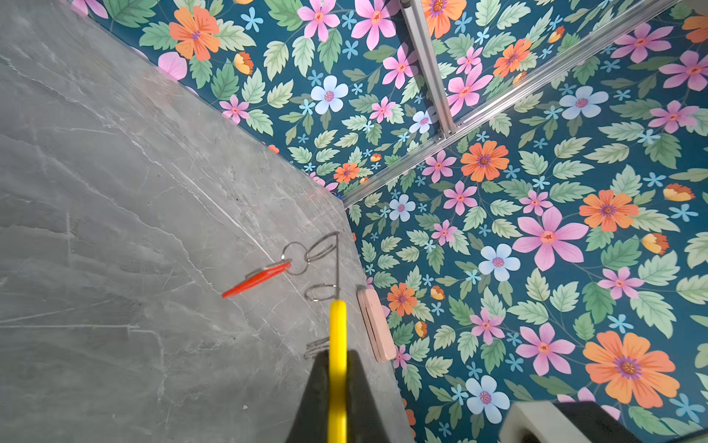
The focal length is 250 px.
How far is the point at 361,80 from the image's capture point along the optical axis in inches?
22.35

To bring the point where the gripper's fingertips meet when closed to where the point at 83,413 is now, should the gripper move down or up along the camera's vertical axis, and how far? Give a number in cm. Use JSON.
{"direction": "down", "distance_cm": 8.3}

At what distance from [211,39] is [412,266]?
684mm

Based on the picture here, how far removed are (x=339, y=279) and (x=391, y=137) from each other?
421 mm

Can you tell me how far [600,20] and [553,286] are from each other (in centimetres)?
61.0

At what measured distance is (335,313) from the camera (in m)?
0.092

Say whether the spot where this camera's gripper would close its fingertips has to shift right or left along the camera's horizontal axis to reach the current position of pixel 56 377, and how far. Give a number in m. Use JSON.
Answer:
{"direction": "left", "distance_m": 0.210}

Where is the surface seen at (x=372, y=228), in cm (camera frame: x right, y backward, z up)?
(11.2, -85.0, -1.5)

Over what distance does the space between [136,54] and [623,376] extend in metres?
1.001

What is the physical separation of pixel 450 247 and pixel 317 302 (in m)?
0.420

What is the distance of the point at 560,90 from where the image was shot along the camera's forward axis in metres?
0.650

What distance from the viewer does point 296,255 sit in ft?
1.641

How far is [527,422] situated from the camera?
0.117 m

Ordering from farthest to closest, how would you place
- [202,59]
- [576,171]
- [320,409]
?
[576,171]
[202,59]
[320,409]

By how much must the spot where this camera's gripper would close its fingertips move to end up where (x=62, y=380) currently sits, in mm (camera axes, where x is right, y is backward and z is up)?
(-207, -91, -59)

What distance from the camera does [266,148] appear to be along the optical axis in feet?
1.936

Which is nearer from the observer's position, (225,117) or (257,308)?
(257,308)

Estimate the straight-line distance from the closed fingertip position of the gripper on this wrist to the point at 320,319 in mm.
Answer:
403

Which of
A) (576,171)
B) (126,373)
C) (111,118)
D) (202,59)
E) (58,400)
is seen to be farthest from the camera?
(576,171)

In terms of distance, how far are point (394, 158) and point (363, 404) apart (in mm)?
807

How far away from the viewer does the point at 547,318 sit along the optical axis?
0.548m

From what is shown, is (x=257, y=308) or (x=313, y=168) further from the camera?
(x=313, y=168)

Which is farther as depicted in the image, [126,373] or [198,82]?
[198,82]

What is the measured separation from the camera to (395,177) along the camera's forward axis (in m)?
0.840

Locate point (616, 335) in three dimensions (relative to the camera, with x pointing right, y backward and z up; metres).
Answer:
(0.545, -0.484, -0.204)

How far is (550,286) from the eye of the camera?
0.559 meters

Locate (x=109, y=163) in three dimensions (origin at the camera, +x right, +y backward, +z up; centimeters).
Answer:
(-26.1, -28.0, 6.4)
